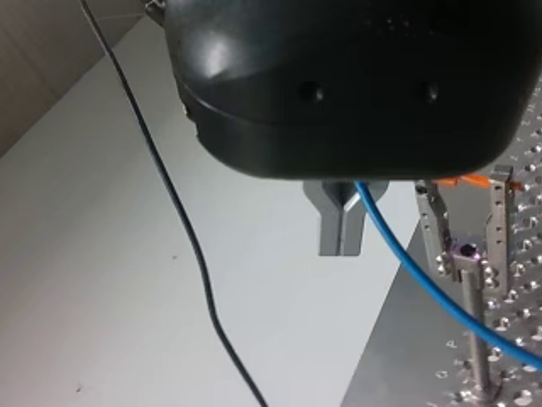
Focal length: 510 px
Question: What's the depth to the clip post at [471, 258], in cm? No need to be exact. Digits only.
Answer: 19

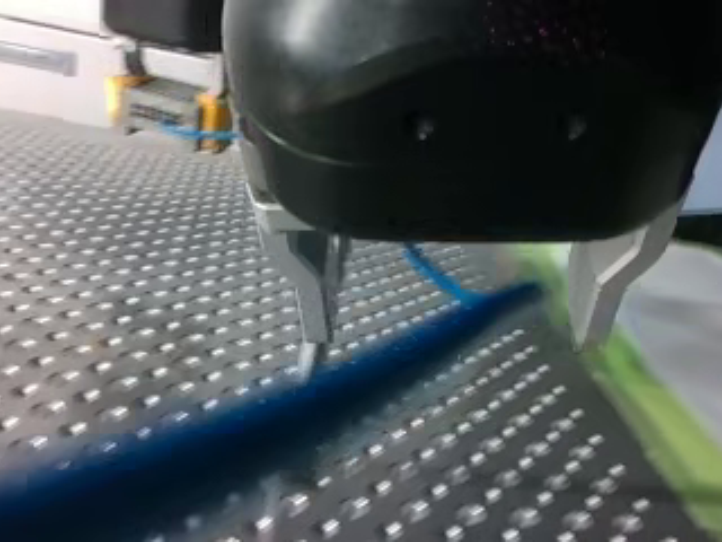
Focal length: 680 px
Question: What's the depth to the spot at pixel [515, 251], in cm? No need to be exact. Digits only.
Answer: 52

